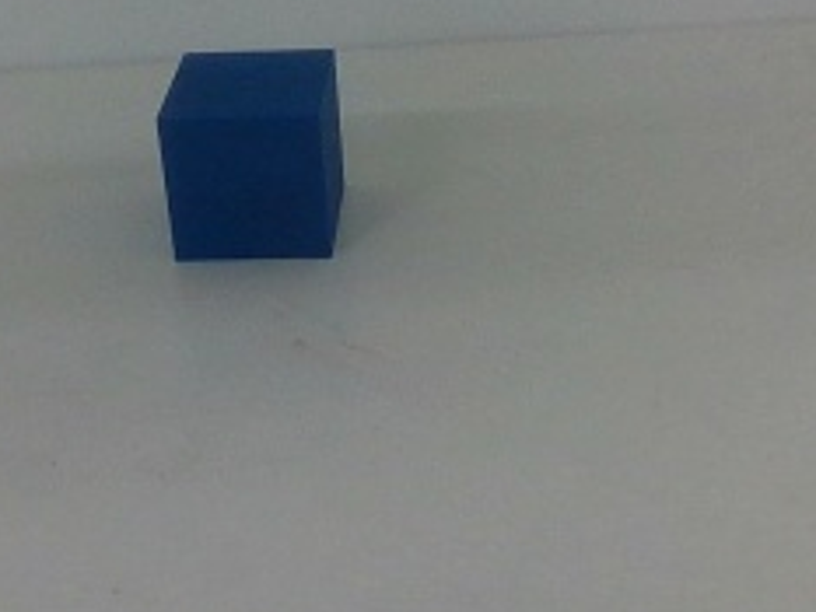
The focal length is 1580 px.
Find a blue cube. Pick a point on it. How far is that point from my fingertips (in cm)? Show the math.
Where the fingertips would meet: pixel (421, 602), depth ≈ 11.9 cm
Blue cube: pixel (250, 155), depth ≈ 47.5 cm
Forward = object depth - fingertip depth = 47.5 - 11.9 = 35.6 cm
Right of the fingertips ≈ -2.9 cm
Down from the fingertips ≈ -3.8 cm
Straight-line distance = √(forward² + right² + down²) = √(35.6² + (-2.9)² + (-3.8)²) = 35.9 cm
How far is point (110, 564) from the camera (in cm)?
37.0
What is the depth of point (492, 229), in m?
0.506
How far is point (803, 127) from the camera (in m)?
0.557
